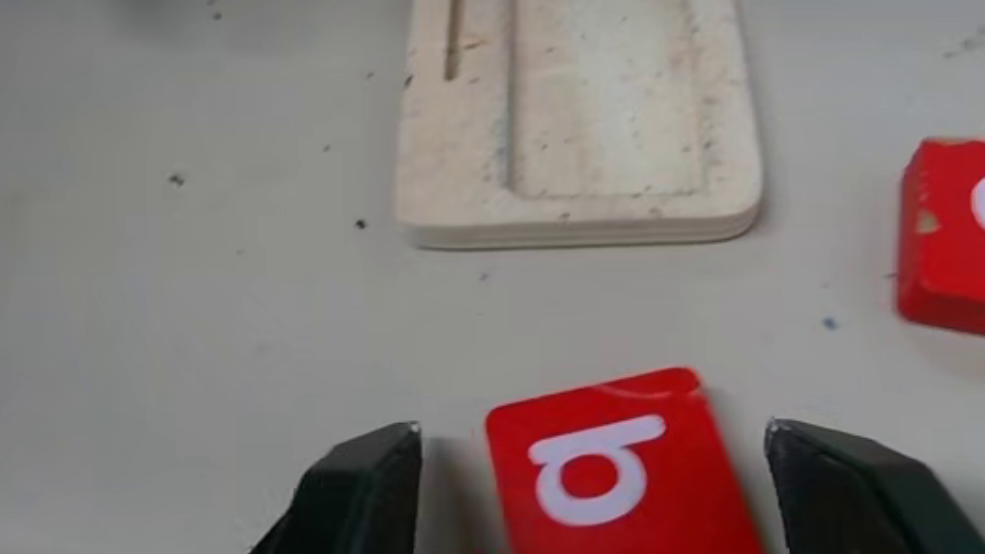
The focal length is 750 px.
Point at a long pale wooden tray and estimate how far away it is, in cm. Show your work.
Position in the image: (578, 94)
Edges: (406, 82), (747, 82)
Size in pixels = 747 - 406 = 341 px
Real size: about 6.0 cm
Depth = focal length * real size / size in pixels = 750 * 6.0 / 341 = 13.2 cm
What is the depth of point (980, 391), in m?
0.107
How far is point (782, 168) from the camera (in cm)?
12.2
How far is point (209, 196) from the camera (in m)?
0.127
